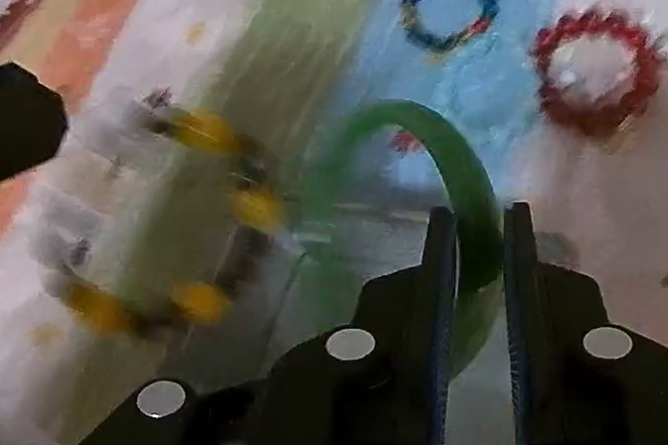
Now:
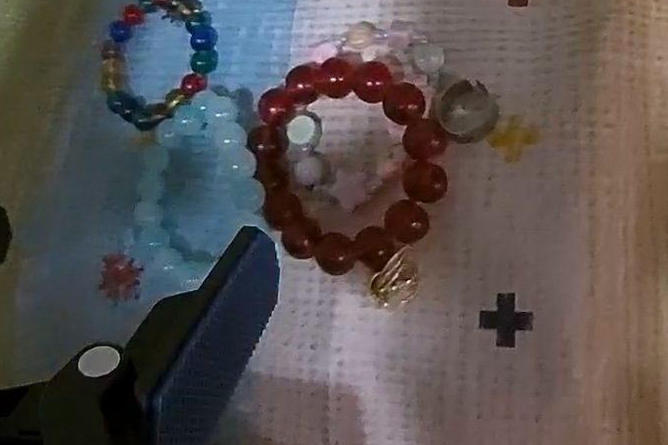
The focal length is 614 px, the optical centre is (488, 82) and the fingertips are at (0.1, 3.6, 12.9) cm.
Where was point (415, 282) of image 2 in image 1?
[634, 140]
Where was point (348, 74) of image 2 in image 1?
[598, 22]
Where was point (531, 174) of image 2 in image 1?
out of view
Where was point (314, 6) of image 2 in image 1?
out of view
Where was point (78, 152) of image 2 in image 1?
[377, 64]
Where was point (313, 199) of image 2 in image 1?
[570, 91]
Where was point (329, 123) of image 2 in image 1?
[582, 50]
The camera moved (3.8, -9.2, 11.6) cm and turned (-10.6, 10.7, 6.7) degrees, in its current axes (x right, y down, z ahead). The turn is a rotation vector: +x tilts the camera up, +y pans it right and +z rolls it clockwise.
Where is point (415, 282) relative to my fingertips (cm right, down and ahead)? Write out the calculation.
Same point in image 1: (634, 140)
Lens distortion: small
Without the rotation = (634, 140) rotated by (10.6, -10.7, -6.7) degrees = (516, 16)
Shift in y = 16 − 282 = -266 px
Pixels from centre = 16 − 82 = -66 px
Depth = (focal length × move down − pixels from centre × move ahead) ÷ shift = (614 × (-9.2) − (-66) × 11.6) ÷ (-266) = (-5648.8 − (-765.6)) ÷ (-266) = -4883.2 ÷ (-266) = 18.4 cm
Right of the camera ≈ -2.3 cm
Down from the camera ≈ 6.2 cm
From the fingertips = (right, down, depth) − fingertips = (-2.3, 6.2, 18.4) − (0.1, 3.6, 12.9) = (-2.4, 2.6, 5.5) cm
Would the fingertips close on that exact spot? no
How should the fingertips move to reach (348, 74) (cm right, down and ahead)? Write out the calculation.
Same point in image 1: (598, 22)
Lens distortion: small
Without the rotation = (598, 22) rotated by (10.6, -10.7, -6.7) degrees = (469, -101)
Shift in y = -101 − 74 = -175 px
Pixels from centre = -101 − 82 = -183 px
Depth = (focal length × move down − pixels from centre × move ahead) ÷ shift = (614 × (-9.2) − (-183) × 11.6) ÷ (-175) = (-5648.8 − (-2122.8)) ÷ (-175) = -3526 ÷ (-175) = 20.1 cm
Right of the camera = (x − centre x) × depth ÷ focal length = (348 − 488) × 20.1 ÷ 614 = -4.6 cm
Down from the camera = (y − centre y) × depth ÷ focal length = (74 − 82) × 20.1 ÷ 614 = -0.3 cm
From the fingertips = (right, down, depth) − fingertips = (-4.6, -0.3, 20.1) − (0.1, 3.6, 12.9) = (-4.7, -3.9, 7.2) cm
Would the fingertips close on that exact spot? no
